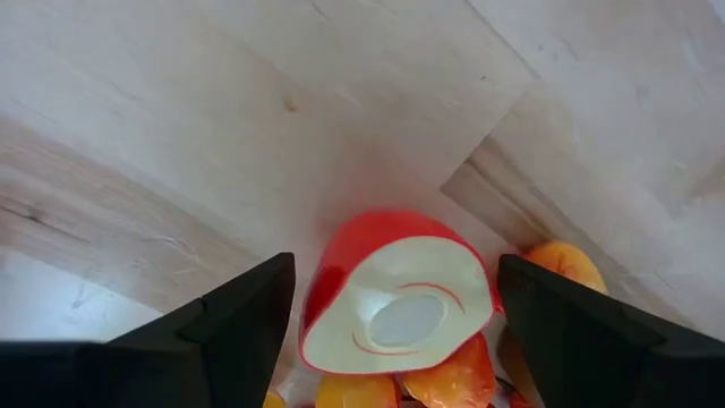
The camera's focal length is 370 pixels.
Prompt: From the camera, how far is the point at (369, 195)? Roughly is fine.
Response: From the viewpoint of this photo, the point at (369, 195) is 12cm away.

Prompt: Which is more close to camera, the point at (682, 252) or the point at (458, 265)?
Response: Comparing the point at (682, 252) and the point at (458, 265), the smaller distance from the camera belongs to the point at (458, 265).

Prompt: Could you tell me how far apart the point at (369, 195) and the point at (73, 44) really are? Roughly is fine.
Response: The estimated distance from the point at (73, 44) to the point at (369, 195) is 9cm.

